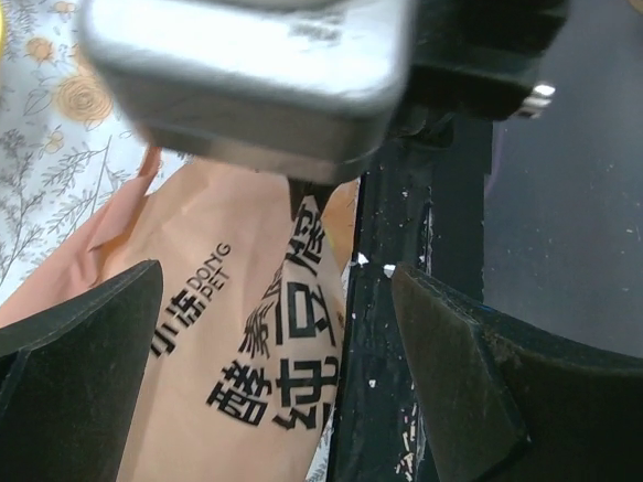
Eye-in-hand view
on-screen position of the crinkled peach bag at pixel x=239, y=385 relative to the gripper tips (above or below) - Below.
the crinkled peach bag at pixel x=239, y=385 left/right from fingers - 15 mm left.
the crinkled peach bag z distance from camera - 168 mm.
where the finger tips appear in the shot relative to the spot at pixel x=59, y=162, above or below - Below.
